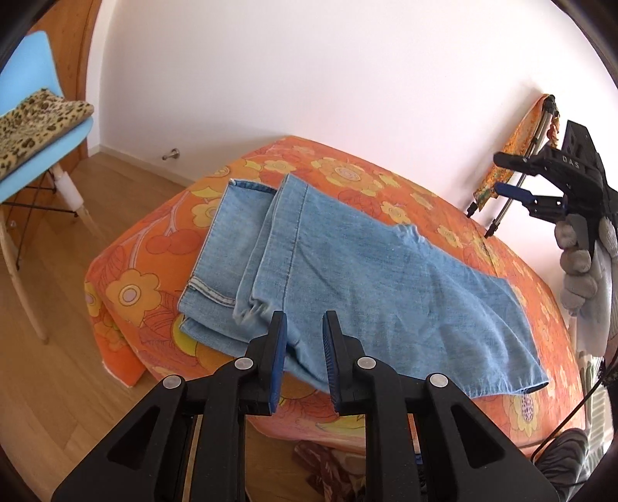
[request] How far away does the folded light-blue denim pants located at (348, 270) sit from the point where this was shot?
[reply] 24.8cm
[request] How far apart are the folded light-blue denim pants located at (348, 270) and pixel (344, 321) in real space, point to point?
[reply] 6.1cm
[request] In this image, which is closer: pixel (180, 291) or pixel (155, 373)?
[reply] pixel (155, 373)
